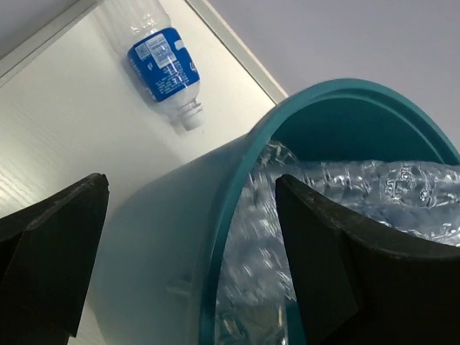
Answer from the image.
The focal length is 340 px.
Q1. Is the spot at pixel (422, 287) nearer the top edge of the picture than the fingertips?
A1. No

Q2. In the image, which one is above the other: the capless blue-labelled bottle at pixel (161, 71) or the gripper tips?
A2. The capless blue-labelled bottle at pixel (161, 71)

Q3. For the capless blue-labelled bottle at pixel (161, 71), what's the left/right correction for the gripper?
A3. Left 4.2 cm

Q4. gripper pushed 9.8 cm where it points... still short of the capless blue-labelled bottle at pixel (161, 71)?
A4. Yes

